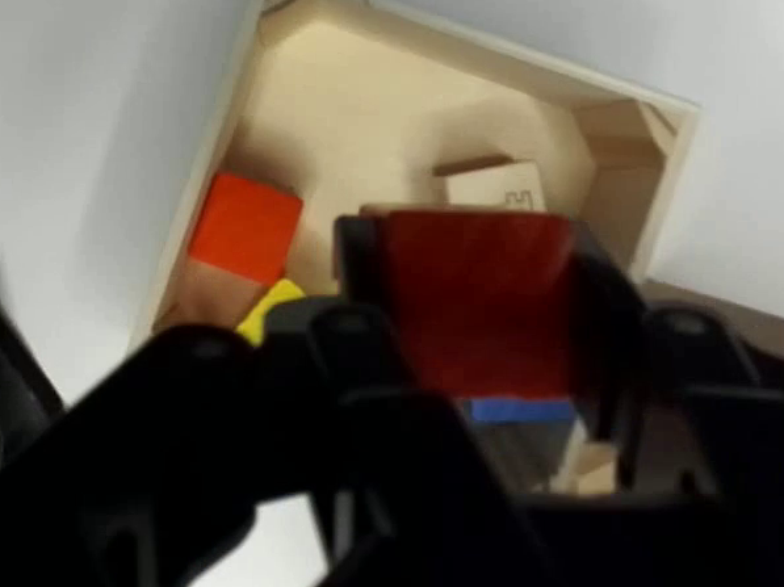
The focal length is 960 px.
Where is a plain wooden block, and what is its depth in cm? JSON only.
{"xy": [504, 185], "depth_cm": 30.2}
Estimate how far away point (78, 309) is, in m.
0.337
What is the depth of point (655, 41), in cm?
33.5
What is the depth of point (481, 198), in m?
0.303
